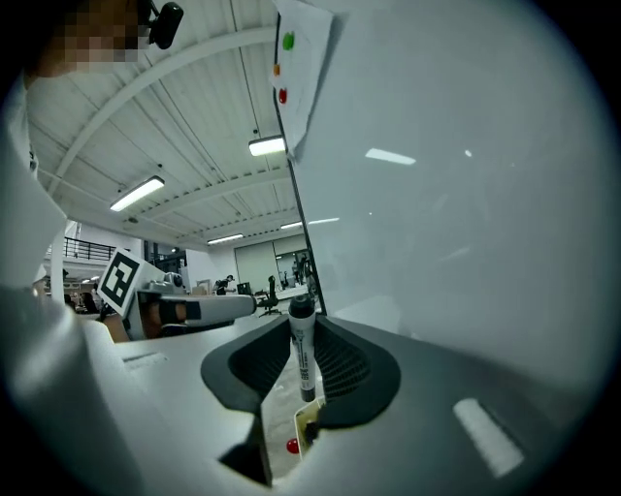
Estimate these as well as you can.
<question>which is nearer, the black cap or the surface at [183, 201]</question>
<answer>black cap</answer>
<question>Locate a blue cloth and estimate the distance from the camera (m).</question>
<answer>no blue cloth in view</answer>
